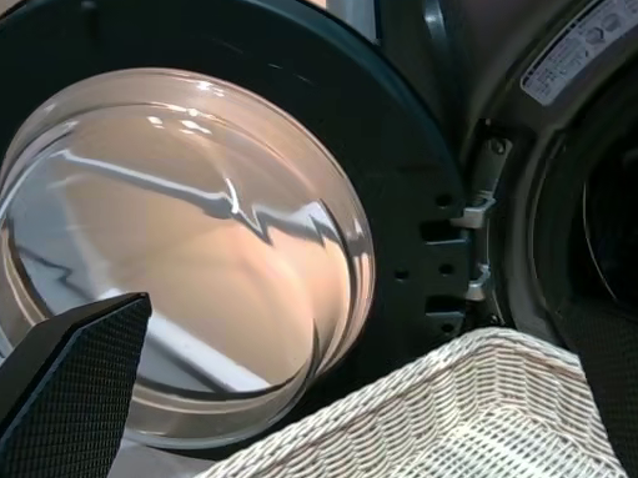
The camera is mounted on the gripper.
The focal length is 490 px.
(1) Find the distance between the point at x=523, y=104 and the camera. In m, please. Just the number.
Solution: 0.323
(2) how far is it the point at x=49, y=20 to the point at x=437, y=209
In m, please. Just the number.
Solution: 0.269
(3) Is the point at x=109, y=443 or is the point at x=100, y=79 the farther one from the camera?
Solution: point at x=100, y=79
(4) Please identify which of the point at x=502, y=184 and the point at x=49, y=20 is nearest the camera.
Solution: point at x=49, y=20
(5) distance from camera to the point at x=437, y=209? In m, please. Just the number.
Solution: 0.334
